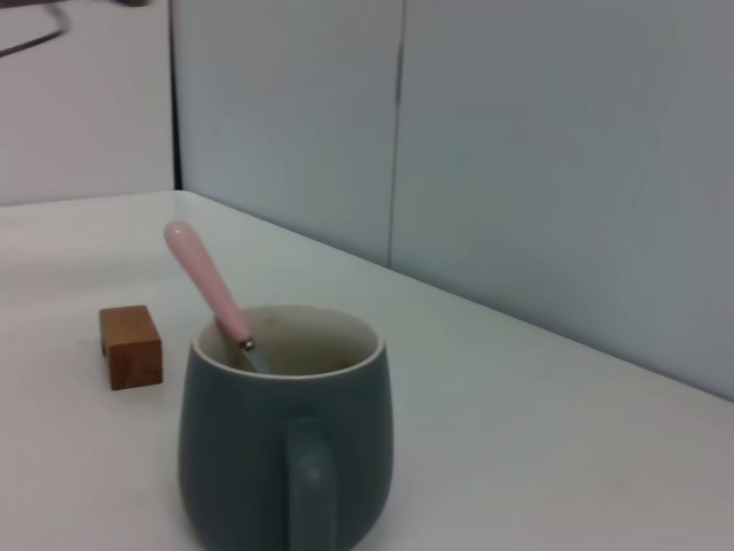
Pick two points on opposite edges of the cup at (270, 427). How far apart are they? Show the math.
Actual size ≈ 8.5 cm
Opposite edges: (180, 427), (392, 427)
Apparent size = 392 − 180 = 212 px
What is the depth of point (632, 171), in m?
0.47
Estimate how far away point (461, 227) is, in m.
0.60
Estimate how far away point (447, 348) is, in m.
0.50
